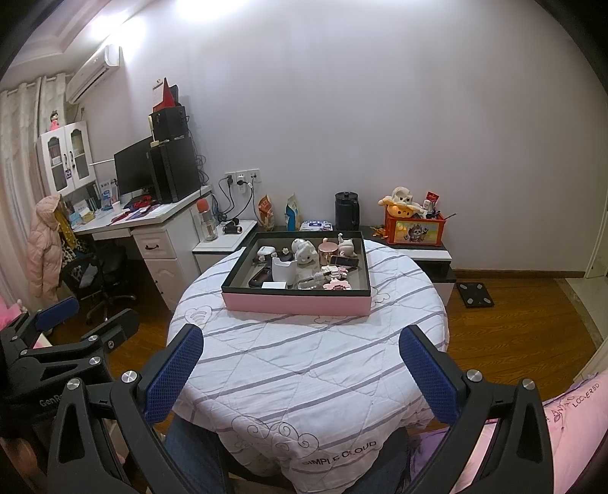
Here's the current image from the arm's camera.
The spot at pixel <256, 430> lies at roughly 25 centimetres from the camera.
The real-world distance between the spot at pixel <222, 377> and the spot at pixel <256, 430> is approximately 10 centimetres.
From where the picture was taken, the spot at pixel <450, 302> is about 128 centimetres away.
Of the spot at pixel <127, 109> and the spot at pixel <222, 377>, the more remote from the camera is the spot at pixel <127, 109>.
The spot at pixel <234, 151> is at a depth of 132 centimetres.
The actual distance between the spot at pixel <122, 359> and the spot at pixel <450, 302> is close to 219 centimetres.
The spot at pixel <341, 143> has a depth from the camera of 119 centimetres.
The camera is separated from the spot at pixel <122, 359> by 111 centimetres.
